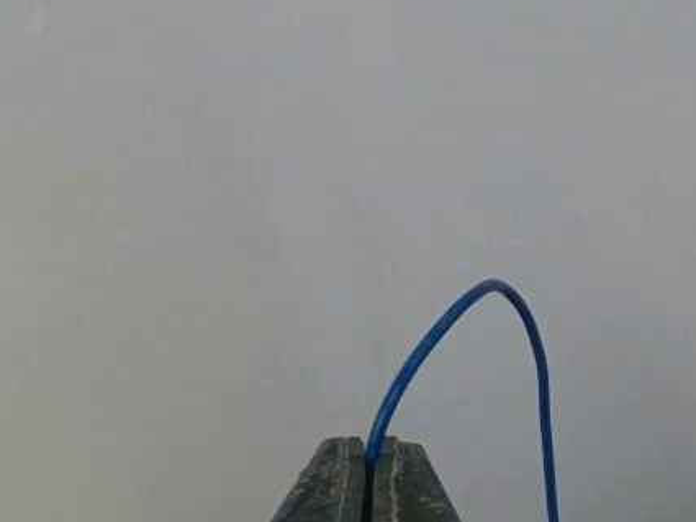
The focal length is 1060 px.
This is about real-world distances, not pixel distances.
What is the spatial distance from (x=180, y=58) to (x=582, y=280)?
0.153 meters

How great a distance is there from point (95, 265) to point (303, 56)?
73 mm

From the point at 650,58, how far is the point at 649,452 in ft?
0.579

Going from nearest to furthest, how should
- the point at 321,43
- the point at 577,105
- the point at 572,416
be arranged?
the point at 321,43 < the point at 577,105 < the point at 572,416

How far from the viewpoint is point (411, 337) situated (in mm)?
322

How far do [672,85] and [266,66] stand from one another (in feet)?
0.393

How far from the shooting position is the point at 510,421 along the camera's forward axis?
363 millimetres

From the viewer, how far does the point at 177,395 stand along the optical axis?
0.301 metres

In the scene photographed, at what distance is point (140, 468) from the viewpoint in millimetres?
314

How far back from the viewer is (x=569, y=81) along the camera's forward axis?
286 millimetres

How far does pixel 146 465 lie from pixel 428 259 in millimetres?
104

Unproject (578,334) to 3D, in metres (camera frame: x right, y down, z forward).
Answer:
(0.077, 0.025, 0.349)

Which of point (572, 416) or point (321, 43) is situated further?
point (572, 416)

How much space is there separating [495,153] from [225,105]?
0.259ft

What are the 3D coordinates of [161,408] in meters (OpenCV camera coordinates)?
(-0.053, 0.043, 0.302)

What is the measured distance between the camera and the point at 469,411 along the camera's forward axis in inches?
13.89

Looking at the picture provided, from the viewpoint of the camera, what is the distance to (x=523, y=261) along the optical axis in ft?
1.047

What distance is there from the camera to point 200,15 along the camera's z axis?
23.9 cm

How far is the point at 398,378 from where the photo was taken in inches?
12.46

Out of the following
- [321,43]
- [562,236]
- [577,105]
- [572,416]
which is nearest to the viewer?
[321,43]

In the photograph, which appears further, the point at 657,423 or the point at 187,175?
the point at 657,423

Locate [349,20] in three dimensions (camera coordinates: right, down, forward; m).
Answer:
(0.001, -0.056, 0.253)
